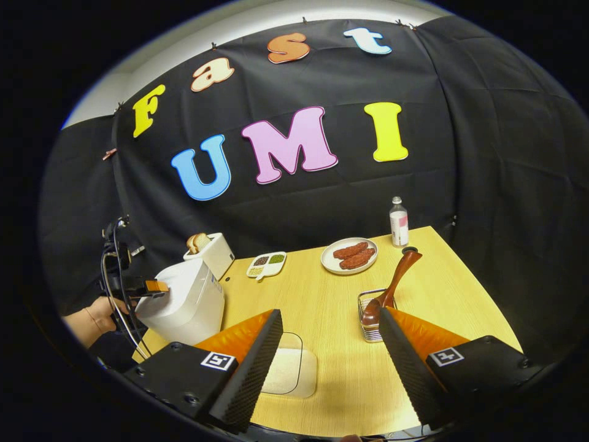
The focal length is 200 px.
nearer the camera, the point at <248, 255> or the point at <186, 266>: point at <186, 266>
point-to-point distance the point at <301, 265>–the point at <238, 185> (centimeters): 48.3
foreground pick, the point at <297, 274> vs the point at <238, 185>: point at <297, 274>
